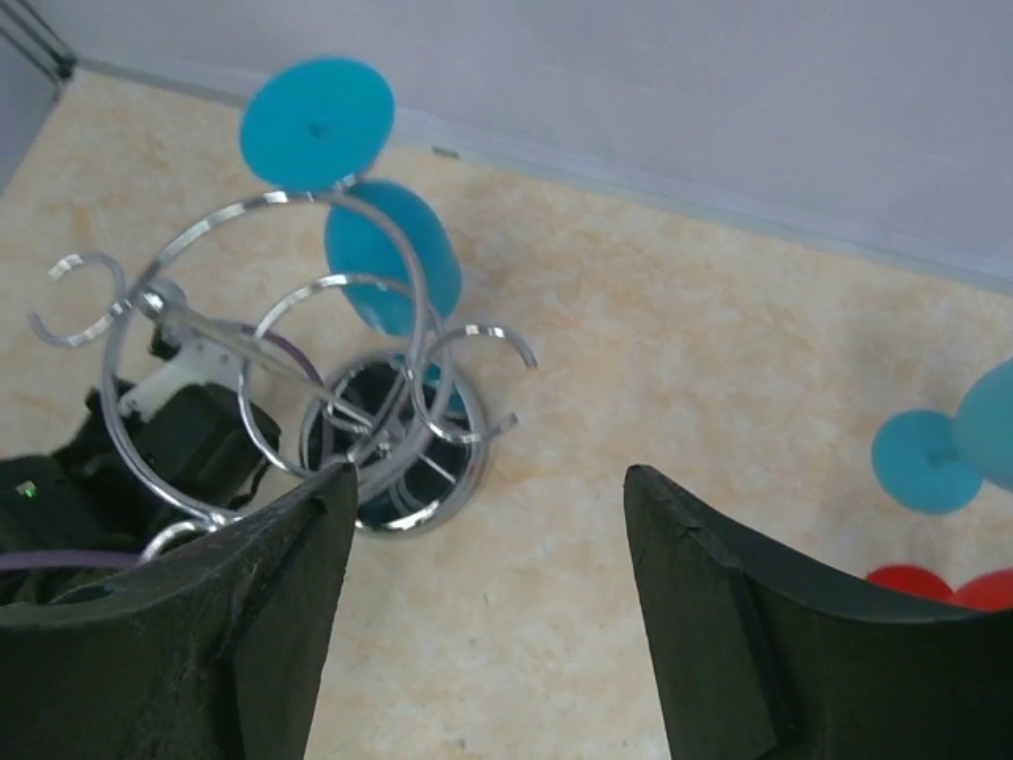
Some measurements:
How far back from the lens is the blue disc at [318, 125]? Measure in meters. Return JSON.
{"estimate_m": 0.286}
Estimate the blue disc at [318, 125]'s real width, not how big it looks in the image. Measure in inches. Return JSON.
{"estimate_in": 2.9}
